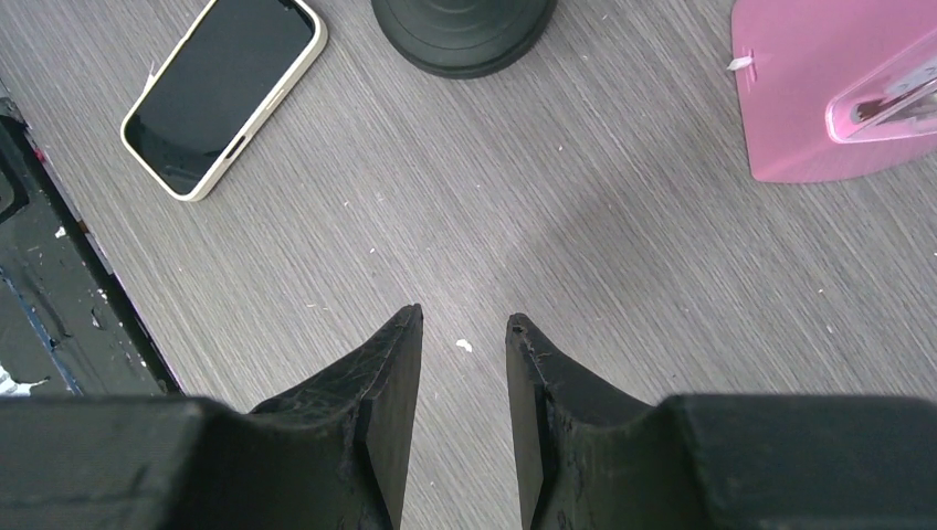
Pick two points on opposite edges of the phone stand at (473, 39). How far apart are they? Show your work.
True span ≈ 8.9 cm
Edge pixels: (388, 39), (537, 39)
Span in pixels = 537 − 388 = 149 px
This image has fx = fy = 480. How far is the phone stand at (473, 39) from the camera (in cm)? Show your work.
Depth = focal length × true span / span in pixels = 480 × 8.9 / 149 = 28.7 cm
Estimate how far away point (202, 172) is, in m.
0.314
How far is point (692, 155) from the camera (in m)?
0.270
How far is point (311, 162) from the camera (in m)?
0.309
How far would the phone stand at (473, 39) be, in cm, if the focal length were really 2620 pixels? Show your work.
Depth = focal length × true span / span in pixels = 2620 × 8.9 / 149 = 156.5 cm
